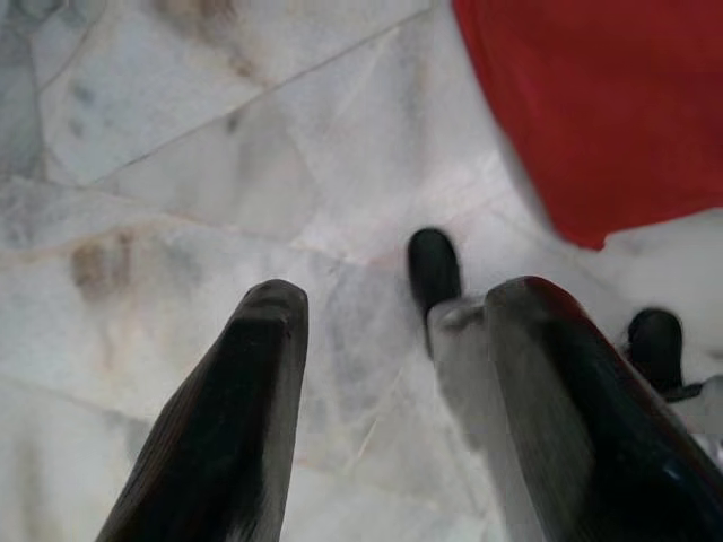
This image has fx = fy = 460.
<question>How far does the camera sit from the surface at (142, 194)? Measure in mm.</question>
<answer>642</answer>
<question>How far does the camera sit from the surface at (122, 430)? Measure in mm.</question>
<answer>681</answer>
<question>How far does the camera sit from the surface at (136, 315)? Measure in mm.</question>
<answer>662</answer>
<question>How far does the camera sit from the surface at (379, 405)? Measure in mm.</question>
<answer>645</answer>
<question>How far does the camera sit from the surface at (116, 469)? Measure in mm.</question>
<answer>688</answer>
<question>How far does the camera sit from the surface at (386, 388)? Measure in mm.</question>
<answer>642</answer>
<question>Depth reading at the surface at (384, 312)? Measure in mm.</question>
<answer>634</answer>
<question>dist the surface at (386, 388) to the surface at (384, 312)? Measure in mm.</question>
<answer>109</answer>
